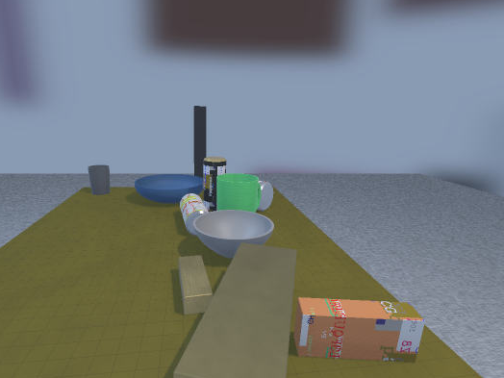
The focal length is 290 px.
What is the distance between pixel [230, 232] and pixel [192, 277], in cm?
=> 18
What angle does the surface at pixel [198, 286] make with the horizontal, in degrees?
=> 0
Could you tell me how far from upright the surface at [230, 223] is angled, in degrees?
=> 37
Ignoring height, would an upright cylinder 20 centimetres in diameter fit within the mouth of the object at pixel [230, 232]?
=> no
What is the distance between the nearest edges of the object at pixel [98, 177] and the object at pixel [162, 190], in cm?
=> 10
